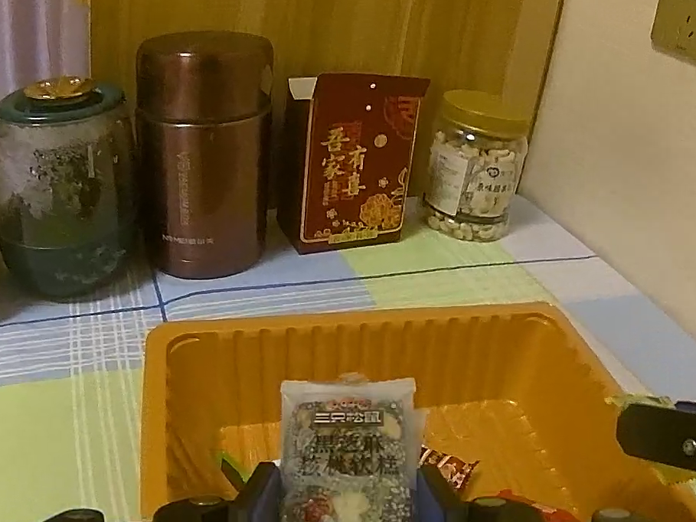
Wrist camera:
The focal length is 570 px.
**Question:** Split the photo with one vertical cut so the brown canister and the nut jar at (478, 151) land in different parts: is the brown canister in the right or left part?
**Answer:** left

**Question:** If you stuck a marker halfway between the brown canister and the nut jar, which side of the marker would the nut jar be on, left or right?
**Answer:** right

